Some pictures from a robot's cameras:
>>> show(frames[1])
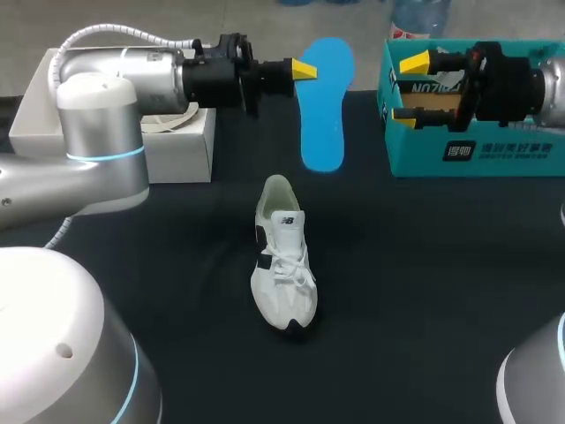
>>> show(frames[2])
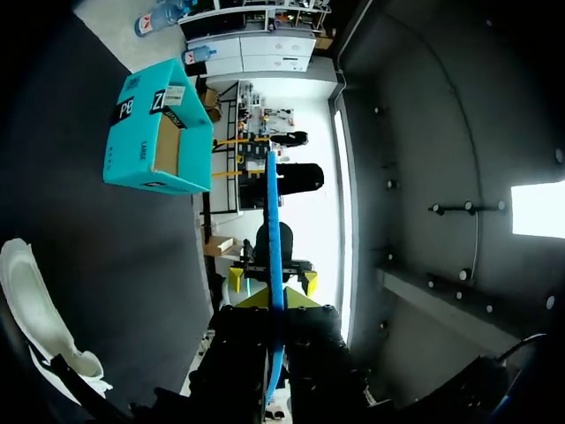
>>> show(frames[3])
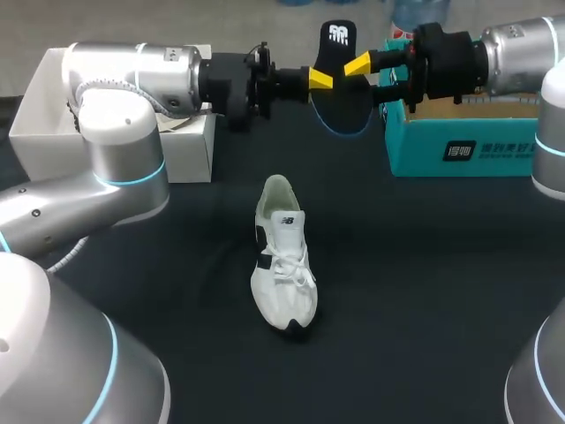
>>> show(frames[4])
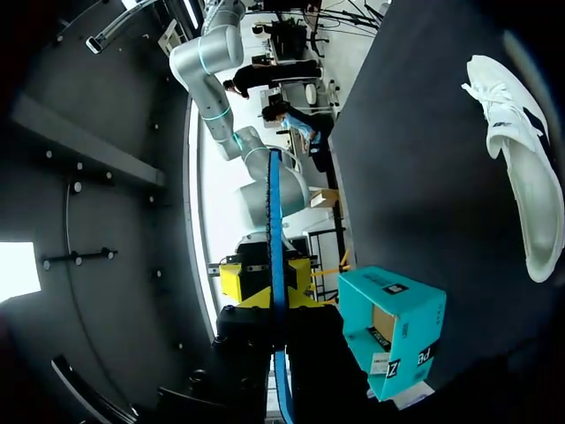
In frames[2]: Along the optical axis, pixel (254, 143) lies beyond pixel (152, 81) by 2.46m.
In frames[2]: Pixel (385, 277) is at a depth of 2.65m.
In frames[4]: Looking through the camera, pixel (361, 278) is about 0.54m away.
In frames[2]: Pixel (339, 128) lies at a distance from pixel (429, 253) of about 2.56m.
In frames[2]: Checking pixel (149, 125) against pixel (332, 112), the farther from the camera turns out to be pixel (332, 112).
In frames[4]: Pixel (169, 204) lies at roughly 2.88m from the camera.
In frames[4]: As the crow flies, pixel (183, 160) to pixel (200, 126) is 0.97m.
